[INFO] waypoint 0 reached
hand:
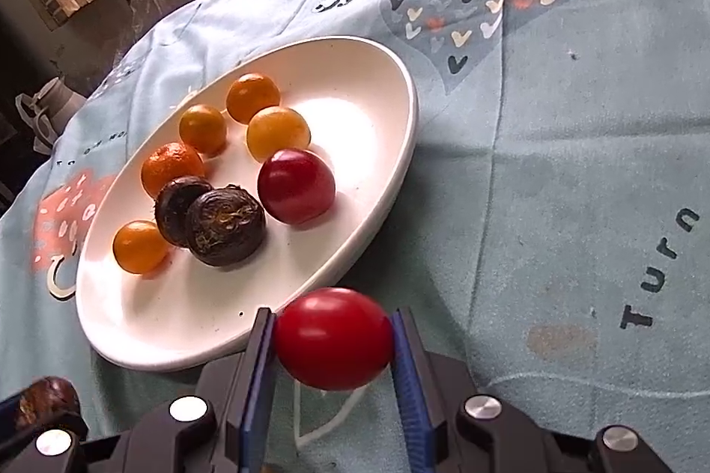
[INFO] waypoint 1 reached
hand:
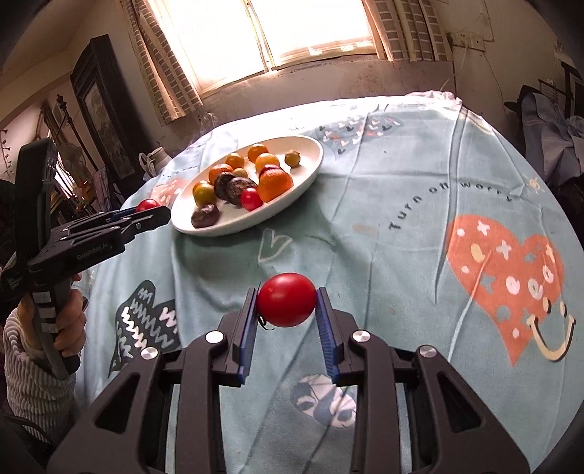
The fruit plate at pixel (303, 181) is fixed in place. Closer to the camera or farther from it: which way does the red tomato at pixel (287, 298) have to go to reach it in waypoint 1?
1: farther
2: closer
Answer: 1
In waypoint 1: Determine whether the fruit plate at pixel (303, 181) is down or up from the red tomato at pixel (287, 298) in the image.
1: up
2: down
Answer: 1
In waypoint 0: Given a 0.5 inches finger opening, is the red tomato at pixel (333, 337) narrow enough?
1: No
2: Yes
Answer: 1
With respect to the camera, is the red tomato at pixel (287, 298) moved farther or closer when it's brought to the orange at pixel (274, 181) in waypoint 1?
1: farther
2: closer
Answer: 1
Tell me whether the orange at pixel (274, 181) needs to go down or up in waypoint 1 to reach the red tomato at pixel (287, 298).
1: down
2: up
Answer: 1
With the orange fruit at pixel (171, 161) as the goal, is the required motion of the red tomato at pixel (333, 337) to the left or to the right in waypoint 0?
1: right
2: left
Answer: 2
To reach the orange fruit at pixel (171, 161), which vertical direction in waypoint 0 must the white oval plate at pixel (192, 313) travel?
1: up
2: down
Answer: 1
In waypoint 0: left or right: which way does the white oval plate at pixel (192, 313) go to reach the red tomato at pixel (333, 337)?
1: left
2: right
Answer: 2
